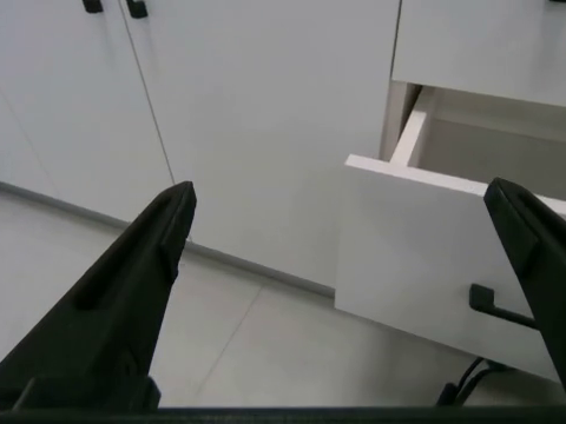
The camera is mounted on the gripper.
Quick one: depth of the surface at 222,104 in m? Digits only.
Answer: 0.589
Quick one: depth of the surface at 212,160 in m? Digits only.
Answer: 0.668
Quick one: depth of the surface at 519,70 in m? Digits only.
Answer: 0.393
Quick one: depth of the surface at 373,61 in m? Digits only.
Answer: 0.455
